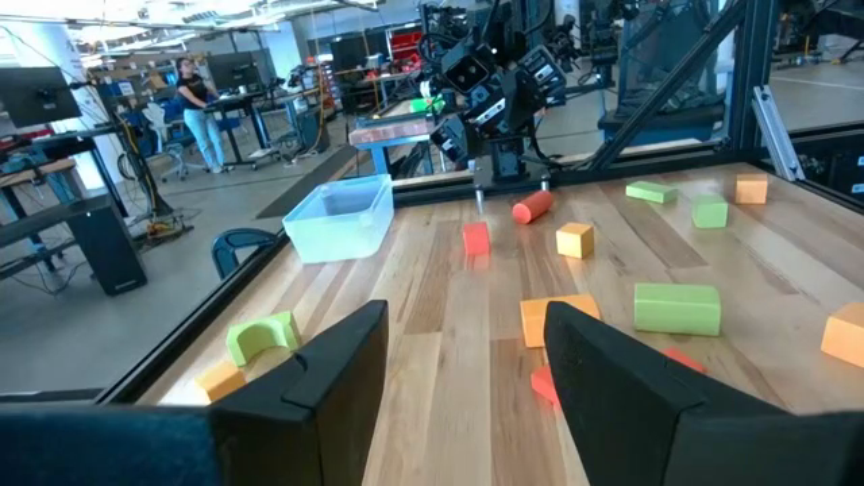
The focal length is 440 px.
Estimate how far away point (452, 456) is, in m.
0.280
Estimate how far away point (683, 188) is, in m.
0.619
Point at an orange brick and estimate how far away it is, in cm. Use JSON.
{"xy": [844, 328], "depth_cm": 28.8}
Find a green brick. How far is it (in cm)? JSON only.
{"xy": [650, 191], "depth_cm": 59.9}
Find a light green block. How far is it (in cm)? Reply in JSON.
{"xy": [677, 308], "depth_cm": 33.8}
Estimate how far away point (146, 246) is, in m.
3.737
